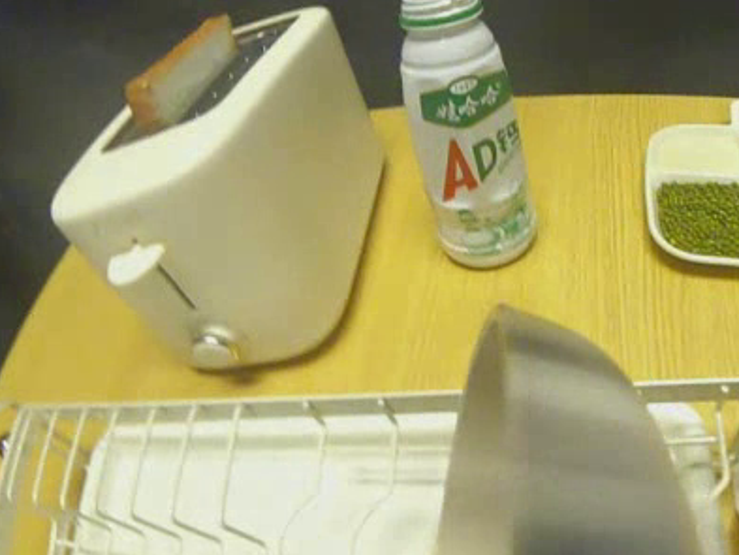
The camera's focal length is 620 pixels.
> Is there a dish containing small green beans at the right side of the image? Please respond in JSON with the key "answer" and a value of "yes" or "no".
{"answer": "yes"}
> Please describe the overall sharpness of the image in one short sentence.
The image is somewhat soft and grainy, with limited fine detail.
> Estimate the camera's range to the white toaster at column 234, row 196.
28.3 cm.
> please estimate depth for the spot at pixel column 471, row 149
Its depth is about 30.6 cm.
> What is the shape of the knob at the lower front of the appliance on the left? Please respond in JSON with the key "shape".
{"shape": "round"}
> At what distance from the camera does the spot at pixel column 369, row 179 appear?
Close to 43.0 cm.
